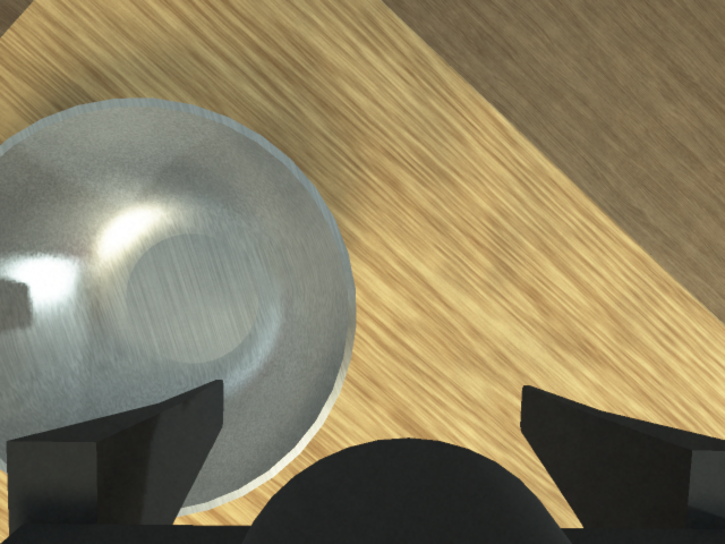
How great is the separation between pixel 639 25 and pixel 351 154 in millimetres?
1288

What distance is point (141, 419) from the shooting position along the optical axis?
0.092 metres

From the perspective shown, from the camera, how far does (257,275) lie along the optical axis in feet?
0.675

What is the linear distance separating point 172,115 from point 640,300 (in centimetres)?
23.5

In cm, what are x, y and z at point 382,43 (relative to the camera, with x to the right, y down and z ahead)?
(1.0, -11.2, 20.9)

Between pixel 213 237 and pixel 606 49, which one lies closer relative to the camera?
pixel 213 237

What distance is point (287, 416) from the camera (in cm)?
17.8

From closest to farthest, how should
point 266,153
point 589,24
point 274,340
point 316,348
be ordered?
1. point 266,153
2. point 316,348
3. point 274,340
4. point 589,24

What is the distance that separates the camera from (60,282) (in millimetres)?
189

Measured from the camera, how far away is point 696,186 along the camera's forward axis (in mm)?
1127

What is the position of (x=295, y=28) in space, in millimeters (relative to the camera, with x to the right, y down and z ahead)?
(-33, -118, 206)

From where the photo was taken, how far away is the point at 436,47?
1.078 m

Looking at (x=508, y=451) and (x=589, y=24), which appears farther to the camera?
(x=589, y=24)

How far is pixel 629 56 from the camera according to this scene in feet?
3.621

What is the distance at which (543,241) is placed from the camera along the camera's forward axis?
0.217m

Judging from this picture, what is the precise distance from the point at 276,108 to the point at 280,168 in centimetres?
6.3

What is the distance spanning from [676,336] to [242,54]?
263 mm
